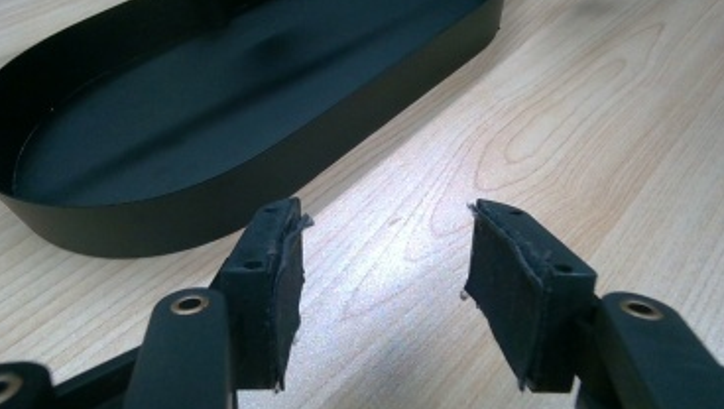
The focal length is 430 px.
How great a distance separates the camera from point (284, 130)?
20.0cm

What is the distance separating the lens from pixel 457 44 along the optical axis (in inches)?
8.47

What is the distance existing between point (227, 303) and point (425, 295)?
3.37 inches

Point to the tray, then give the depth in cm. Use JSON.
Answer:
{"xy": [254, 183], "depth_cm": 15.6}

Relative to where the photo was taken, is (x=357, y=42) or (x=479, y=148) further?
(x=357, y=42)

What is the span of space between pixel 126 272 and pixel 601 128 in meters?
0.21

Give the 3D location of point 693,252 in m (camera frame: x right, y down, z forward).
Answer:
(0.115, 0.017, 0.151)

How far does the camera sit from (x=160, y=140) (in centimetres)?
19.8

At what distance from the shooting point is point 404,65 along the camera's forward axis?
7.45 inches

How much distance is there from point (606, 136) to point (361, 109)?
0.11 m

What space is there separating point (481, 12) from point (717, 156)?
12.1 centimetres

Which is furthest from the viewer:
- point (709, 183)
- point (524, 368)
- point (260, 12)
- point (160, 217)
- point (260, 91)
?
point (260, 12)

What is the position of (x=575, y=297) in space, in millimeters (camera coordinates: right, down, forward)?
(35, 15, 70)

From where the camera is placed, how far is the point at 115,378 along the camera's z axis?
0.206 ft

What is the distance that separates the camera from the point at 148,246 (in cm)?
15.3

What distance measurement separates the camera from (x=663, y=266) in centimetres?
14.8

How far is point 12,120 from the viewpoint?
0.19m

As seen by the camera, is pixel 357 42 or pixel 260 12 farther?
pixel 260 12
